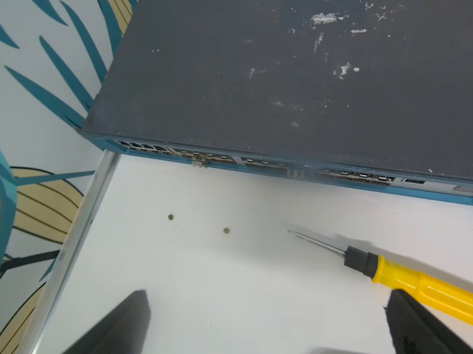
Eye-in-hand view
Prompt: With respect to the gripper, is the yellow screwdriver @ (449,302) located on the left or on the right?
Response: Right

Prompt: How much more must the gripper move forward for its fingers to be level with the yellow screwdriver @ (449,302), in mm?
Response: About 41 millimetres

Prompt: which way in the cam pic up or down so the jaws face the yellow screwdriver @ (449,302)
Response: Down

